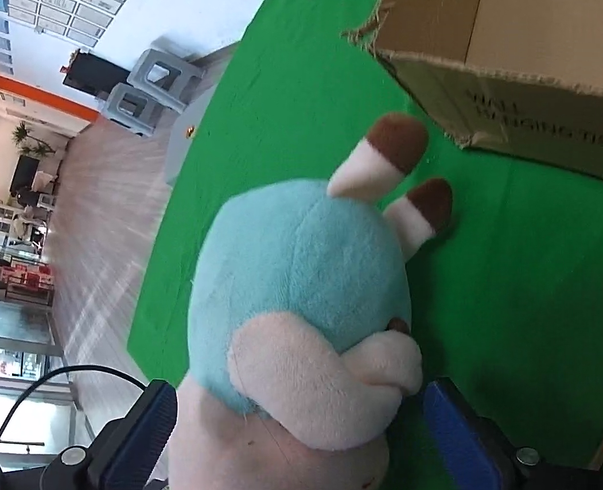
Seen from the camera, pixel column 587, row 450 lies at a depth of 102 mm.
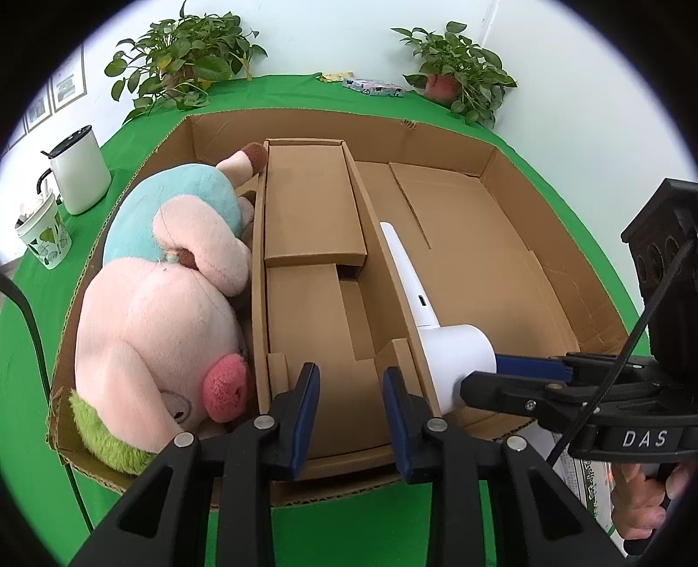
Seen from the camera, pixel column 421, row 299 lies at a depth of 177 mm.
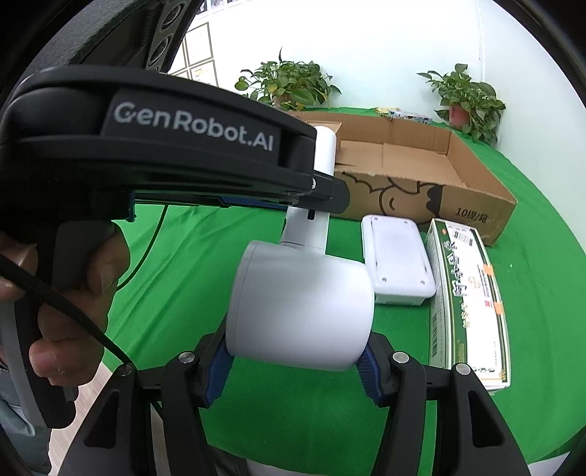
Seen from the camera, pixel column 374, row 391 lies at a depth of 70 mm.
